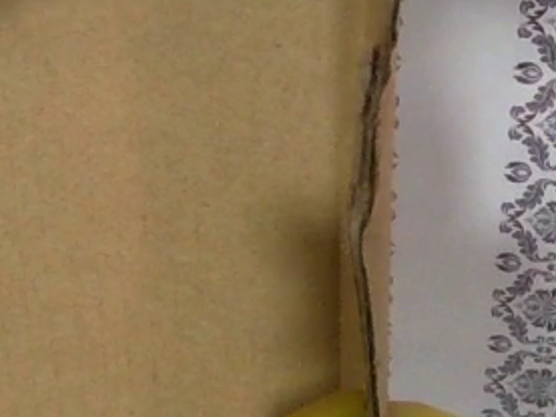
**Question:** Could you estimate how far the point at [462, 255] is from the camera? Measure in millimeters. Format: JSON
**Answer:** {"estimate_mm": 473}

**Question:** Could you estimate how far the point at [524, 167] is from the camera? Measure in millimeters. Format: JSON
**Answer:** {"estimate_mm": 436}

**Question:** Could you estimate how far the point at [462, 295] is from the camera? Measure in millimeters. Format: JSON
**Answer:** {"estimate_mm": 486}

